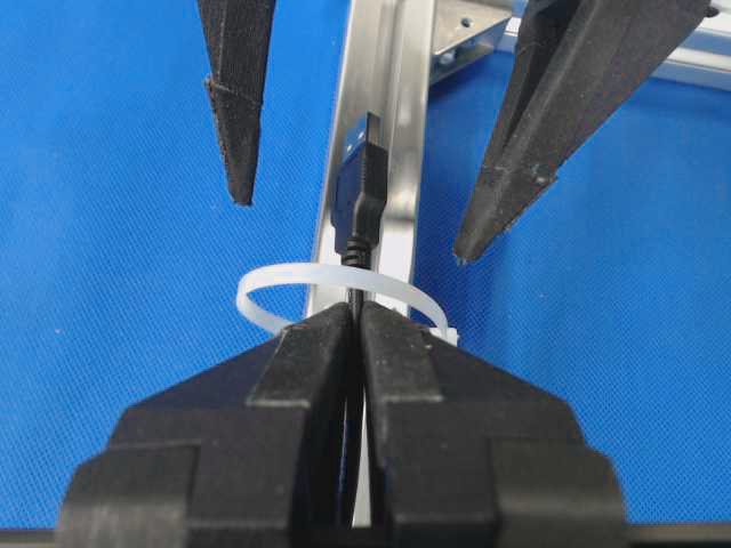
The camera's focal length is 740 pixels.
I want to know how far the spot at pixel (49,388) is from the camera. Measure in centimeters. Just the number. 21.5
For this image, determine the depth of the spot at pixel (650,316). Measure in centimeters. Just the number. 24.9
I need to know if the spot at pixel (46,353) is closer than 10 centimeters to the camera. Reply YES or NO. NO
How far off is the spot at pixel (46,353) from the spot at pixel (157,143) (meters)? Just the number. 0.081
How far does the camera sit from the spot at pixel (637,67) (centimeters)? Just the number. 11.8
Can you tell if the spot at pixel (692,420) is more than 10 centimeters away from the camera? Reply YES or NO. YES
